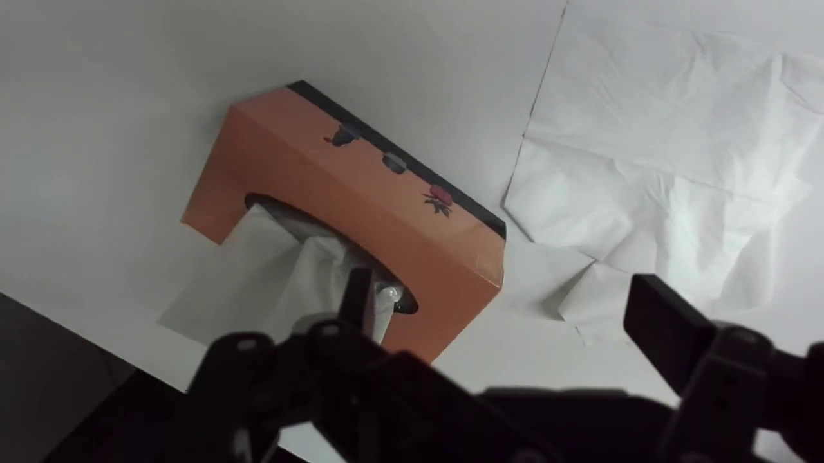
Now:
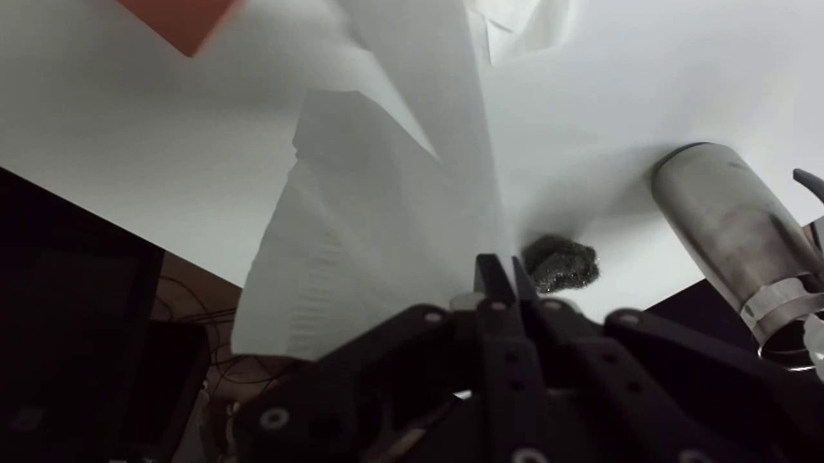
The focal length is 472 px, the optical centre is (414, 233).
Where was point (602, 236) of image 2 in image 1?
out of view
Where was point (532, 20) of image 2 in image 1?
[729, 280]
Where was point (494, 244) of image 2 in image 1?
moved
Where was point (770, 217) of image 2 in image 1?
out of view
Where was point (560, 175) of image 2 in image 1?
hidden
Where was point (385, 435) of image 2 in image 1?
on the gripper
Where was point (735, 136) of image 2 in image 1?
out of view
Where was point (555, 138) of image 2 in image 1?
hidden
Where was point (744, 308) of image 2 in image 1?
out of view
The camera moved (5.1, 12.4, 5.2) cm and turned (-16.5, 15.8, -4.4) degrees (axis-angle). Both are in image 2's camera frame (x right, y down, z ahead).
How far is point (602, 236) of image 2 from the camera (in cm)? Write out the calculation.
Match in image 1: out of view, so can't triangulate
Depth by eye ≈ 63.2 cm
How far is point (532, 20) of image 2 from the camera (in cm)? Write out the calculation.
Match in image 1: (729, 280)
Lens distortion: small
Corrected for the turn = (729, 280) rotated by (16.5, -15.8, 4.4) degrees = (569, 162)
Shift in y = 162 − 20 = 142 px
Pixels from centre = 162 − 233 = -71 px
Depth = (focal length × move down − pixels from centre × move ahead) ÷ shift = (472 × 12.4 − (-71) × 5.2) ÷ 142 = (5852.8 − (-369.2)) ÷ 142 = 6222 ÷ 142 = 43.8 cm
